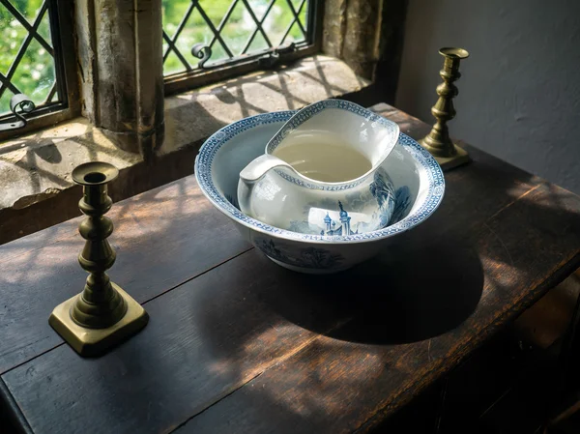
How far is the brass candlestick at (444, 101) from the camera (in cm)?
129.1
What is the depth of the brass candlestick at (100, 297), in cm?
84.2
